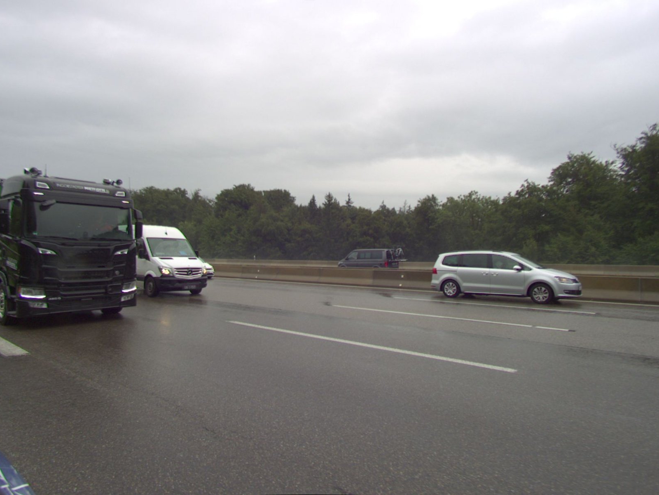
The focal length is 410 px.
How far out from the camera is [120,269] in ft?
31.0

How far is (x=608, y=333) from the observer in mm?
7731

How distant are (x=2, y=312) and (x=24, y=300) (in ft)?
2.06

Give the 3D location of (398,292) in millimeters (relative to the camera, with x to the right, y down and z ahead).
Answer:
(3226, 2071, 19524)

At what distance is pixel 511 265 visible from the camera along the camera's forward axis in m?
13.8

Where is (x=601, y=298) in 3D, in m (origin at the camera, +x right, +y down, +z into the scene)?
(9.29, 1.71, 14.51)

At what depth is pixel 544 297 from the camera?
528 inches

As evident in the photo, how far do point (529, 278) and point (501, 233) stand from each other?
6262cm

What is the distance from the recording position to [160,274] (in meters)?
14.0

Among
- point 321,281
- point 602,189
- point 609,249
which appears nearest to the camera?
point 321,281

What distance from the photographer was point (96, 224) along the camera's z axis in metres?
10.2

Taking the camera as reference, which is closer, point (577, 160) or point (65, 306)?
point (65, 306)

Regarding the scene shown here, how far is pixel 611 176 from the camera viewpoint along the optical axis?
7886 cm

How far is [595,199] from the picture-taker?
7103 cm

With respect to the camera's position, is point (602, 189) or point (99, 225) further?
point (602, 189)

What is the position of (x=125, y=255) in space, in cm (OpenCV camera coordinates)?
(-477, 20, 942)

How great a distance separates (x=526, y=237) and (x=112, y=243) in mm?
74791

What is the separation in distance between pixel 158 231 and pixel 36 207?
19.2ft

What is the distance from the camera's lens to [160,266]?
14.1m

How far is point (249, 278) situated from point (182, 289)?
12260mm

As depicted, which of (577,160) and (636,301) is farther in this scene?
(577,160)

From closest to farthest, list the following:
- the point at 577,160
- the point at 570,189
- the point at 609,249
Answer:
1. the point at 609,249
2. the point at 570,189
3. the point at 577,160

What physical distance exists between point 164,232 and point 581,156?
81.6 m
